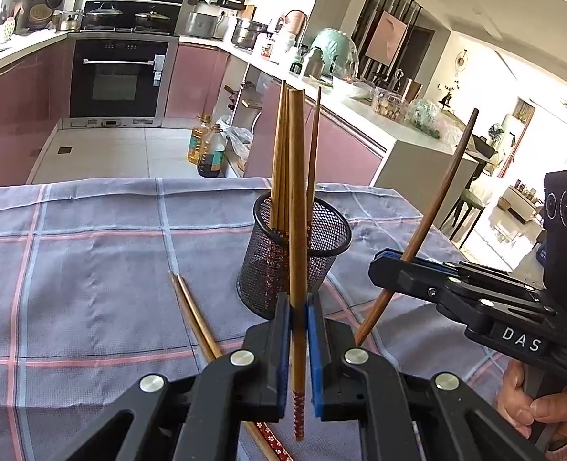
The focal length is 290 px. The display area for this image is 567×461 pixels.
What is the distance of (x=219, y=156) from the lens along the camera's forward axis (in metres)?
1.790

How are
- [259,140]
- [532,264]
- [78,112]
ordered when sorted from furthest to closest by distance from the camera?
[532,264]
[78,112]
[259,140]

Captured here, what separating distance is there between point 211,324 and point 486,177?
594.4 centimetres

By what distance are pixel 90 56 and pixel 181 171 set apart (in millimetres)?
1186

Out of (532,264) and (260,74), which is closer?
(260,74)

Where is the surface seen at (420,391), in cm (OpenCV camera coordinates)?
(3.8, 4.6, 6.7)

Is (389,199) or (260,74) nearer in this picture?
(389,199)

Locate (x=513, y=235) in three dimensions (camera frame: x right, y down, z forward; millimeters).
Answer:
(3449, 101, 3424)

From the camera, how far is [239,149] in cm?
165.9

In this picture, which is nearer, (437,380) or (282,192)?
(437,380)

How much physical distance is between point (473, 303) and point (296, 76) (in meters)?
1.231

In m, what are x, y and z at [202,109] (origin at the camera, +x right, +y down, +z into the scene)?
(-0.683, -1.003, 2.244)

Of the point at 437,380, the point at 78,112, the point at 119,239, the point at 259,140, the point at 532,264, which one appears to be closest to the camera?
the point at 437,380

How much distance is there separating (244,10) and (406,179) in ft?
7.969

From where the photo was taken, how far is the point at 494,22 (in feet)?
7.342

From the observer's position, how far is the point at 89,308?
0.211m

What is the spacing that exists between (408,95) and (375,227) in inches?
39.02

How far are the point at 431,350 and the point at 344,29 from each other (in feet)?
11.697

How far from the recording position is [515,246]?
11.068 ft

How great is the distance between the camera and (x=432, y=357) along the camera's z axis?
27.6 cm

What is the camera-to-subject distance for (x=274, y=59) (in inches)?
62.19

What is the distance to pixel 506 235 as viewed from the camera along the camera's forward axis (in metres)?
3.451

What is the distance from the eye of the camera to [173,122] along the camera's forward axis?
7.254 feet
